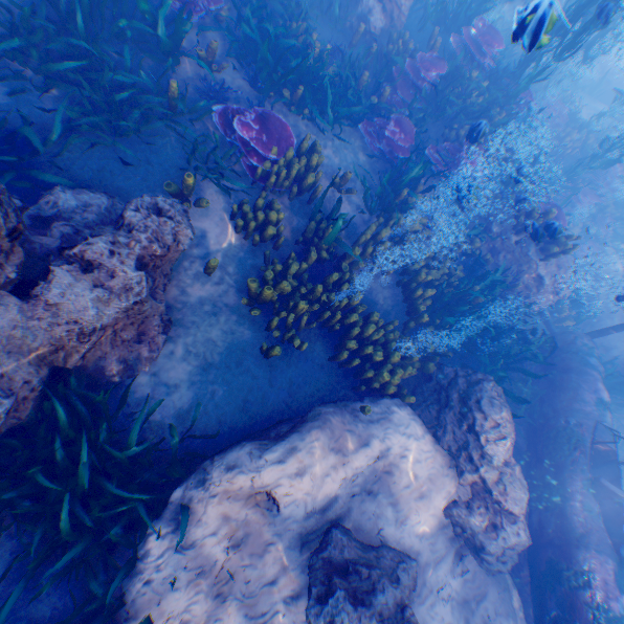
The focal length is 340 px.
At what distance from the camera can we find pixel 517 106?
10184 millimetres

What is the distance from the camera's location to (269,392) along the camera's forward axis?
17.5 ft

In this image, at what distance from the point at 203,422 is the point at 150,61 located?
6.48m

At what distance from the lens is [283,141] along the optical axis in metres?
6.12

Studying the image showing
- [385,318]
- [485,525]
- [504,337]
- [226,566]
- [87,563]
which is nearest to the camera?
[87,563]

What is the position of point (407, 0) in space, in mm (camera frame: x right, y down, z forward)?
(2690, -8705, 9221)

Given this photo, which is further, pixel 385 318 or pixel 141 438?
pixel 385 318

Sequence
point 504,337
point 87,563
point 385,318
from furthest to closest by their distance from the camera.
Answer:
point 504,337, point 385,318, point 87,563

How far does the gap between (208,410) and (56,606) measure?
7.76 ft

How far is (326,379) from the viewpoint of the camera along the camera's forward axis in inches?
229

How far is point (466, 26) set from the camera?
968 centimetres

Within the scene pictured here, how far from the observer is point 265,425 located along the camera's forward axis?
516 centimetres

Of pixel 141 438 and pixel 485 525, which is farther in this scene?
pixel 485 525

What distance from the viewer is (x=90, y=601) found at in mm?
3658

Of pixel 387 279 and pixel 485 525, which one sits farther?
pixel 387 279

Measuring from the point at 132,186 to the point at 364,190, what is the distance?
481 cm

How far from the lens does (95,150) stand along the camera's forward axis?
17.4 feet

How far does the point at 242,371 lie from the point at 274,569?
2.59 metres

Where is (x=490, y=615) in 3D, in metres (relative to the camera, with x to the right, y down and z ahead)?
(2.79, 4.72, 5.19)

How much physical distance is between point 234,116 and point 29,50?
3.03 meters

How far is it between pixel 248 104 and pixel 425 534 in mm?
8525

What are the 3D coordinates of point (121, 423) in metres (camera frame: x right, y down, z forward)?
(-2.40, 1.41, 4.32)

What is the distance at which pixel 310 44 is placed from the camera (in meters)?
7.85
